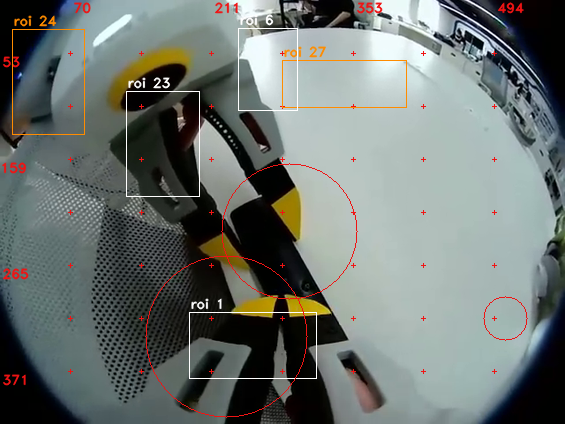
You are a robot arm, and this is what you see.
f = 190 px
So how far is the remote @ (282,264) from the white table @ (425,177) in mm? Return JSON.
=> {"value_mm": 191}
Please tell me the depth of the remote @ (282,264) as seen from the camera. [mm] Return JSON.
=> {"value_mm": 152}
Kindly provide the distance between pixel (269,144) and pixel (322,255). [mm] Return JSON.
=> {"value_mm": 101}
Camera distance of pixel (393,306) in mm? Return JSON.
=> {"value_mm": 126}
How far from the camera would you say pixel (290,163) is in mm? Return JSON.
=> {"value_mm": 197}
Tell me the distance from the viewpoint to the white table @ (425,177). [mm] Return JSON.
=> {"value_mm": 169}
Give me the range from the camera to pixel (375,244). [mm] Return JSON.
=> {"value_mm": 151}
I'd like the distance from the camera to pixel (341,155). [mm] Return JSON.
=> {"value_mm": 194}
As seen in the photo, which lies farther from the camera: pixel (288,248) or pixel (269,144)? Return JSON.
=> {"value": "pixel (288,248)"}
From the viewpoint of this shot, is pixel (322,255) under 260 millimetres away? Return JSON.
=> {"value": true}
